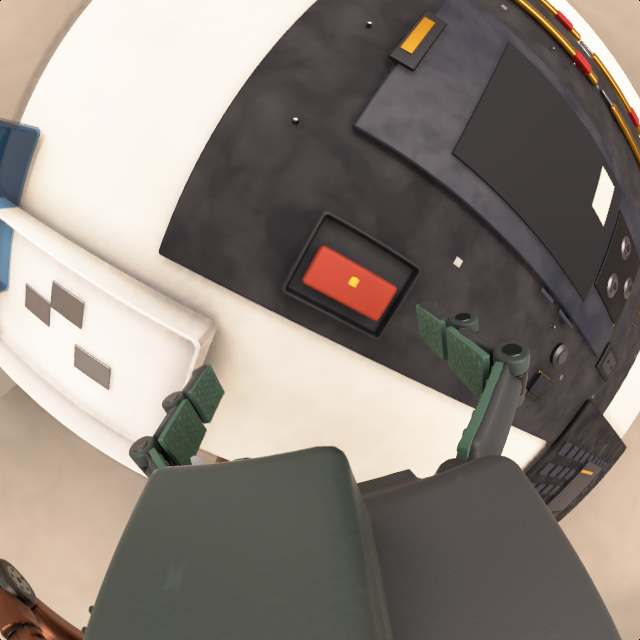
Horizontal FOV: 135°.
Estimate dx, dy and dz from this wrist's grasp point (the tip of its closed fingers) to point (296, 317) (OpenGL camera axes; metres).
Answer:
(-0.016, 0.023, -0.060)

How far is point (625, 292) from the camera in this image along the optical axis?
225 mm

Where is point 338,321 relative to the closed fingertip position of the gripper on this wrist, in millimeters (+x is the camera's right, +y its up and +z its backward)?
(20, 19, -63)

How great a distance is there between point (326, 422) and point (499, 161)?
31.5 centimetres

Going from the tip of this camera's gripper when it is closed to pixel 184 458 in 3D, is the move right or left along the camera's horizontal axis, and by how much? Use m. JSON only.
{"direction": "left", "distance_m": 0.064}

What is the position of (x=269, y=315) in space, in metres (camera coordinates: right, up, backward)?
(-0.045, 0.004, -0.239)

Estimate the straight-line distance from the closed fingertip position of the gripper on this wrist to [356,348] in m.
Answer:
0.081

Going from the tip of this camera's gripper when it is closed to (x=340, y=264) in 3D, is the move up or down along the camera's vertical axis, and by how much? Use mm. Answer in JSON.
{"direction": "up", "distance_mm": 61}

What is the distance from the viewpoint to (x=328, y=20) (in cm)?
13.6

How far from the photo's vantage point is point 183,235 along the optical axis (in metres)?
0.201

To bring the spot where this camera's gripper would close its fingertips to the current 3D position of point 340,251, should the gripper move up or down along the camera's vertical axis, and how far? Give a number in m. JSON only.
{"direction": "up", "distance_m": 0.073}

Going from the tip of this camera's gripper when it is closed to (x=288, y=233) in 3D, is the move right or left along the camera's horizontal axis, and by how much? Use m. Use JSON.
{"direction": "left", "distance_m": 0.021}

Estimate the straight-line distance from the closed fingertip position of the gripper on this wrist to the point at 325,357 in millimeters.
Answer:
87

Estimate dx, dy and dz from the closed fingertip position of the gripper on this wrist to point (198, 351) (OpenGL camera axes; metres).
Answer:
(-0.088, -0.003, -0.019)

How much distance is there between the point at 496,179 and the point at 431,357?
18.1 centimetres

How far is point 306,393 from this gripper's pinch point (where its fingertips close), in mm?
113

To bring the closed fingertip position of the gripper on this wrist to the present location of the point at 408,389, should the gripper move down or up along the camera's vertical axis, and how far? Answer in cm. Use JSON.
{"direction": "down", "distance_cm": 5.4}

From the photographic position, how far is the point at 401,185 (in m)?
0.196

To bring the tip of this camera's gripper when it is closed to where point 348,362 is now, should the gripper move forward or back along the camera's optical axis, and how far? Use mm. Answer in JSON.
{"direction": "forward", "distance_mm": 88}

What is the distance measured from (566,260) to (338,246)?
0.852ft
